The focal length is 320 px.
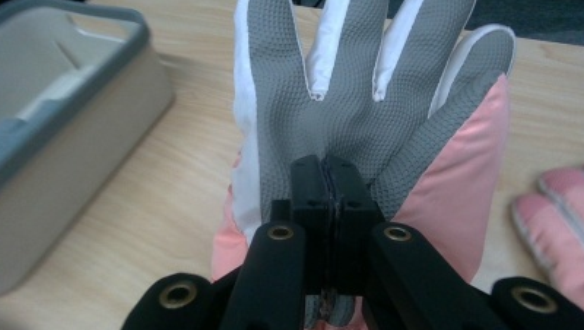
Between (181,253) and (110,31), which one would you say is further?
(110,31)

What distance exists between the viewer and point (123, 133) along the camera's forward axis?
0.29m

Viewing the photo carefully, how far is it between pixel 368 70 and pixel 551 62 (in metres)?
0.31

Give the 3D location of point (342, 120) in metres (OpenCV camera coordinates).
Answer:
(0.018, -0.016, 0.113)

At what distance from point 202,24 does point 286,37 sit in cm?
36.9

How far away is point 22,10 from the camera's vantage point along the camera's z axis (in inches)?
13.43

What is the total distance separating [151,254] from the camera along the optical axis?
0.822ft

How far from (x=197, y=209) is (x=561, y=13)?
1641 millimetres

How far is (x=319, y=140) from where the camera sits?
115 millimetres

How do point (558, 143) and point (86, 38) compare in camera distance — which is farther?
point (86, 38)

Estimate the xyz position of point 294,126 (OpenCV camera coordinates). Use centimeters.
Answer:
(0.1, -1.4, 11.6)

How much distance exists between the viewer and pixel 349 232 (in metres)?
0.08

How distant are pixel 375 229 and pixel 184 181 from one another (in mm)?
243

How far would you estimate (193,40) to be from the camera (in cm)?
41.1

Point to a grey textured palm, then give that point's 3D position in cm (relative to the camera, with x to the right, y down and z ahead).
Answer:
[345,88], at (1.9, -2.8, 11.6)

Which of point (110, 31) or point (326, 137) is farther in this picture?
point (110, 31)

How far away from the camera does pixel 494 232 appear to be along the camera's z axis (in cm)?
22.7

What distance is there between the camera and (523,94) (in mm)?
294
